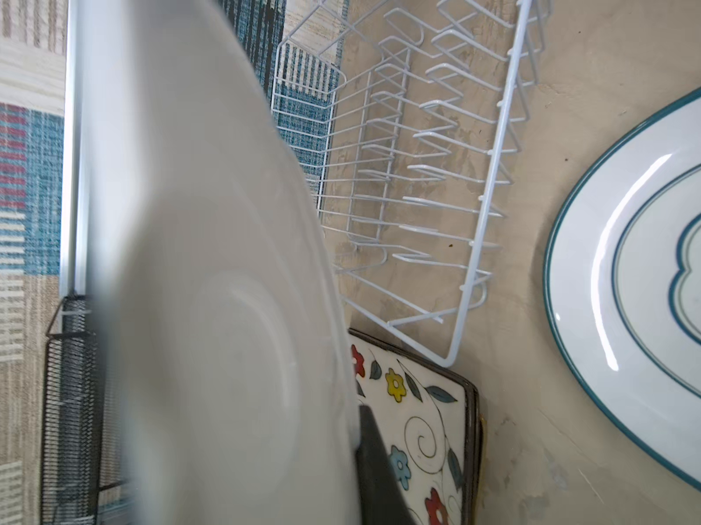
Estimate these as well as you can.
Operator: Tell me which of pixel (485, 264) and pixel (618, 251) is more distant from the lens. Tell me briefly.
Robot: Pixel (485, 264), I'd say.
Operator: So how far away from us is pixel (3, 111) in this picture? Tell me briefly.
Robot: Somewhere near 36.4 cm.
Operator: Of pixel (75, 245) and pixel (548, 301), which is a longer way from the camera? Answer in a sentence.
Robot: Pixel (75, 245) is further.
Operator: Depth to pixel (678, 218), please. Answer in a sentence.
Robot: The depth is 17.6 cm.
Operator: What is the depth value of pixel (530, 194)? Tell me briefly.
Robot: Estimated at 26.0 cm.
